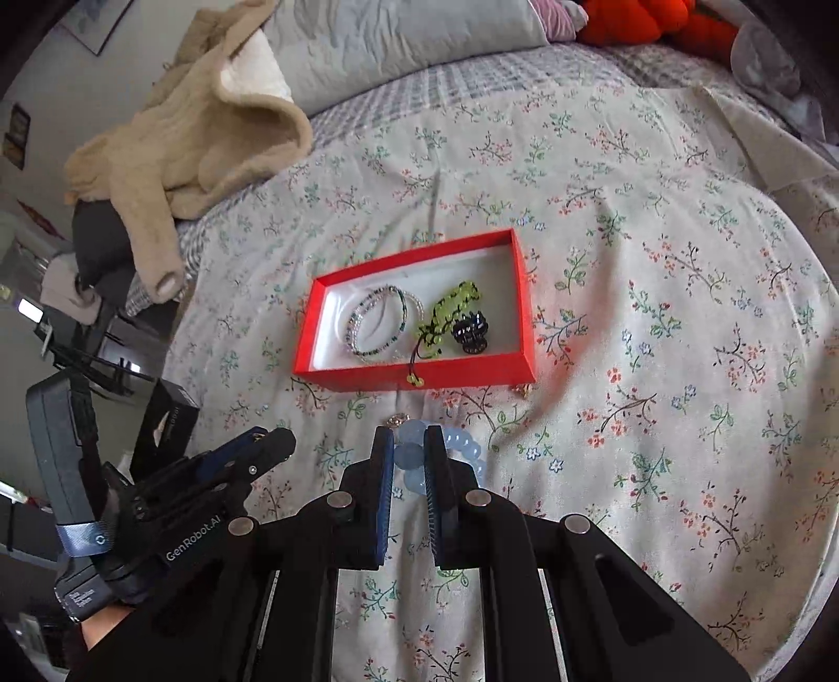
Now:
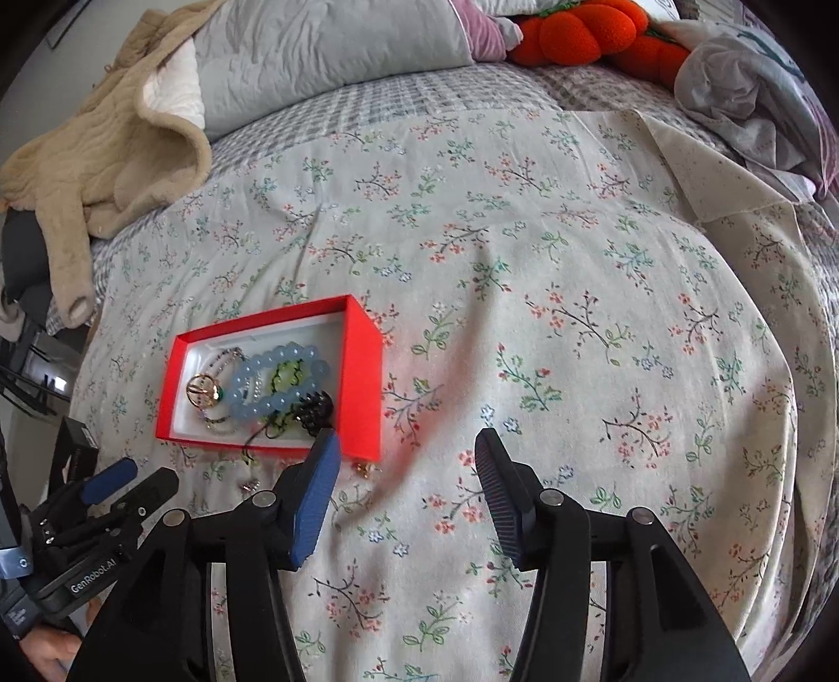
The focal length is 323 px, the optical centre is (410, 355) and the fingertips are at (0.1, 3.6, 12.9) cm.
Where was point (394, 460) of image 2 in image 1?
[550, 380]
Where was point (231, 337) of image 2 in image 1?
[381, 275]
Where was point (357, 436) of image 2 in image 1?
[530, 349]
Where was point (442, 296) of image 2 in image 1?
[575, 242]
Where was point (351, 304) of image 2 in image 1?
[514, 237]
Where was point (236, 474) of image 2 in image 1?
[377, 411]
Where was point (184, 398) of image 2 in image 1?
[325, 337]
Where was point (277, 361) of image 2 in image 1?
[438, 291]
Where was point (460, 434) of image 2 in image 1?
[607, 353]
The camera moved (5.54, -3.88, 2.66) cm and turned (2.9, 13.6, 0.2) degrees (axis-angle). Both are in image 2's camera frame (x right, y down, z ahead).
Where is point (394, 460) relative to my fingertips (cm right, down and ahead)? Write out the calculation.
Same point in image 1: (550, 380)
Lens distortion: too large to triangulate
Depth ≈ 19.9 cm
Right of the camera ≈ -1.0 cm
Down from the camera ≈ 6.8 cm
Offset = (right, down, depth) − fingertips = (-1.0, 6.8, 19.9) − (0.1, 3.6, 12.9) = (-1.1, 3.2, 7.0) cm
Between the fingers? no
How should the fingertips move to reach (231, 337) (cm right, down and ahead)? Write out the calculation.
Same point in image 1: (381, 275)
Lens distortion: too large to triangulate
Depth ≈ 22.7 cm
Right of the camera ≈ -14.1 cm
Down from the camera ≈ -1.4 cm
Offset = (right, down, depth) − fingertips = (-14.1, -1.4, 22.7) − (0.1, 3.6, 12.9) = (-14.2, -5.0, 9.8) cm
Between the fingers? no
